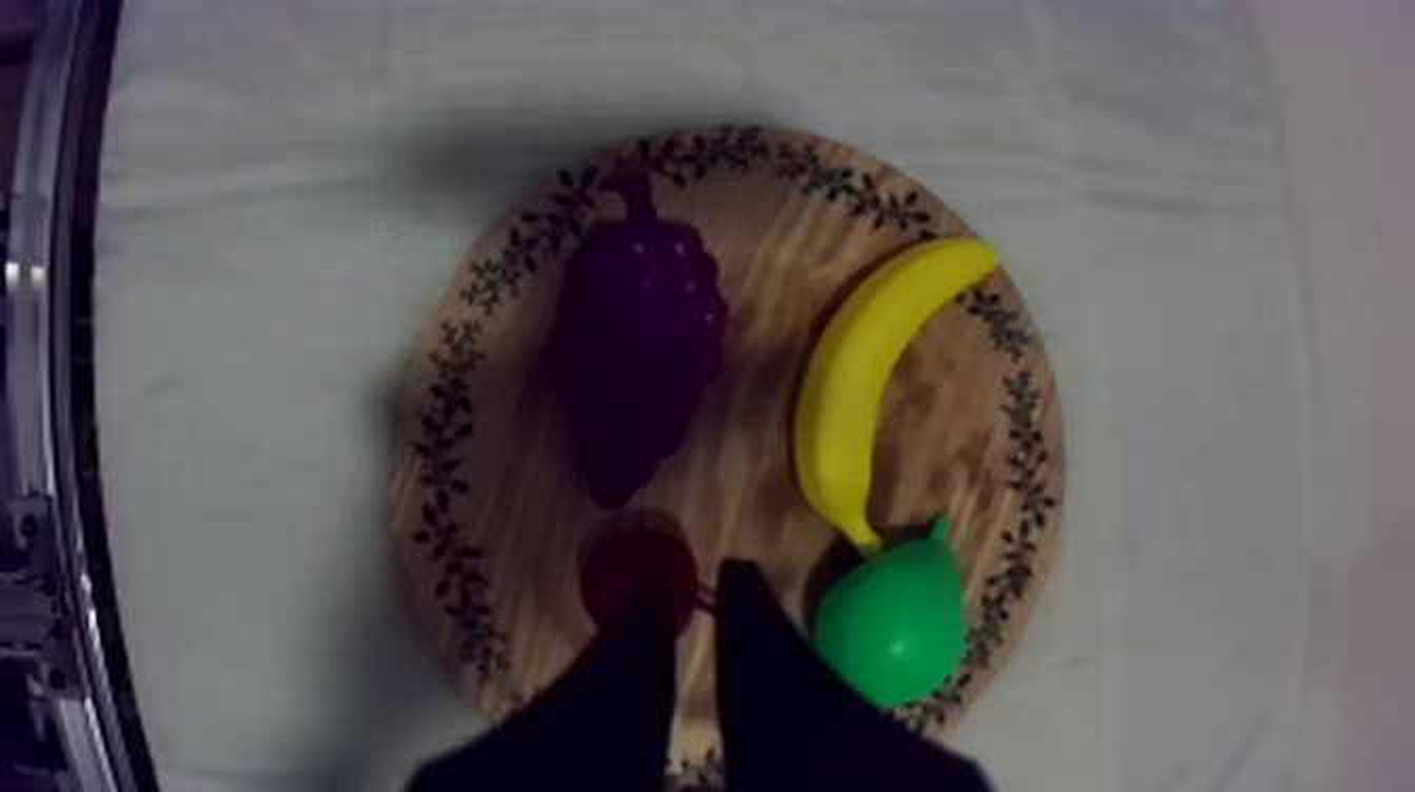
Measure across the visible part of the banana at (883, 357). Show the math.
Real size ≈ 13.2 cm
Edges: (819, 513), (932, 241)
Size in pixels = √((932 - 819)² + (513 - 241)²) = 295 px
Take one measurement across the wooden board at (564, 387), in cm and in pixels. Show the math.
Real size ≈ 17.7 cm
Edges: (423, 329), (793, 482)
Size in pixels = √((793 - 423)² + (482 - 329)²) = 400 px
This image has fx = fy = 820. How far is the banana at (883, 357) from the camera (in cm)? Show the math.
Distance from the camera = focal length · real size / size in pixels = 820 · 13.2 / 295 = 36.7 cm
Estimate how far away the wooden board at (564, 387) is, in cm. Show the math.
Distance from the camera = focal length · real size / size in pixels = 820 · 17.7 / 400 = 36.3 cm
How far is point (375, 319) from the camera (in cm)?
32.8
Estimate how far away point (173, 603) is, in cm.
30.0
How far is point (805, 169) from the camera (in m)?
0.372
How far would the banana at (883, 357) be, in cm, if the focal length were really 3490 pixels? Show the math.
Distance from the camera = focal length · real size / size in pixels = 3490 · 13.2 / 295 = 156.2 cm
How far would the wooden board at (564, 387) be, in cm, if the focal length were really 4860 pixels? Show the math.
Distance from the camera = focal length · real size / size in pixels = 4860 · 17.7 / 400 = 215.1 cm
